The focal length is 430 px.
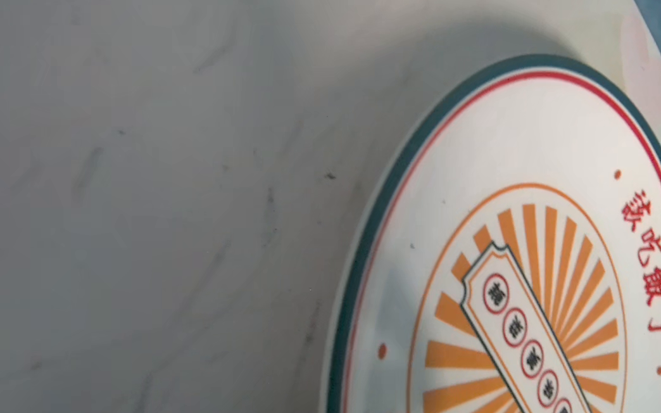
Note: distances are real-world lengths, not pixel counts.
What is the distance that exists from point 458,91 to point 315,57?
3.9 centimetres

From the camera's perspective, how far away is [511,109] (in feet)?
0.414

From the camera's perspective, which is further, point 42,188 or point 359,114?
point 359,114

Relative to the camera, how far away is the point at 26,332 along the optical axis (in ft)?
0.258

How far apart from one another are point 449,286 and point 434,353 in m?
0.018

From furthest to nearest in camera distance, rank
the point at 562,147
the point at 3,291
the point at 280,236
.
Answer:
the point at 562,147 → the point at 280,236 → the point at 3,291

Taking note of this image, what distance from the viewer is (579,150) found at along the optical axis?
0.144 m

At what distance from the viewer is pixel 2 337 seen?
7.7 cm

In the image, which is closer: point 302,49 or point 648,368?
point 302,49

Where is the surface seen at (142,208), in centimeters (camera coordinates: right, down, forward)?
(-3.4, 0.1, 8.8)

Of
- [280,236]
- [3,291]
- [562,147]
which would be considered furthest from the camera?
[562,147]

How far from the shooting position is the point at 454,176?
116 millimetres

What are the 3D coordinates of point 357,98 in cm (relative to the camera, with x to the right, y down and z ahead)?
(0.8, -2.5, 11.2)

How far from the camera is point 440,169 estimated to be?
11.3 centimetres

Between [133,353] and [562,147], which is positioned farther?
[562,147]

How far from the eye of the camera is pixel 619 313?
156 mm

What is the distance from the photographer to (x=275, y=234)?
99mm

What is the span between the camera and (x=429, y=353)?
0.359ft

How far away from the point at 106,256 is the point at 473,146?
9.2 centimetres

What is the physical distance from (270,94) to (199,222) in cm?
3.1

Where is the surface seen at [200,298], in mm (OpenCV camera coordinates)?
(-25, 18, 91)

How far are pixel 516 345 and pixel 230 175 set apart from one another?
0.100 metres

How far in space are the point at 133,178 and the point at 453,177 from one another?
0.076 m
